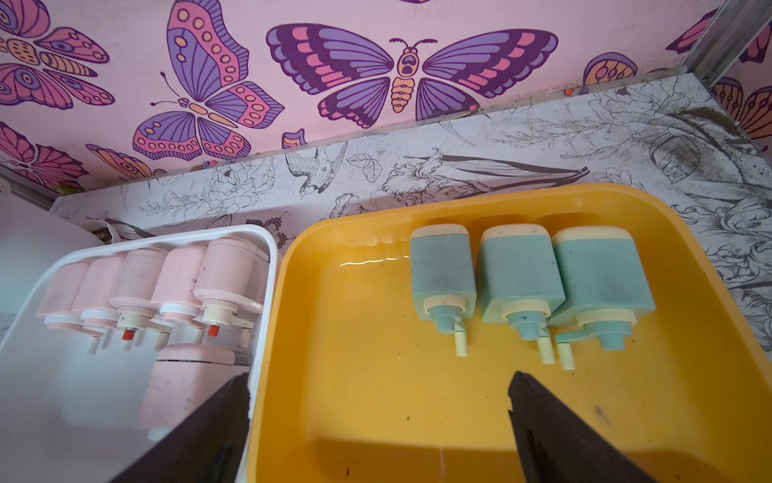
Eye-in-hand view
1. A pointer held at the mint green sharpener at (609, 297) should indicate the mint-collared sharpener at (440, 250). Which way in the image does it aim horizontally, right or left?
Left.
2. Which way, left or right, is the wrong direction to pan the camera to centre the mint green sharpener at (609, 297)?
Left.
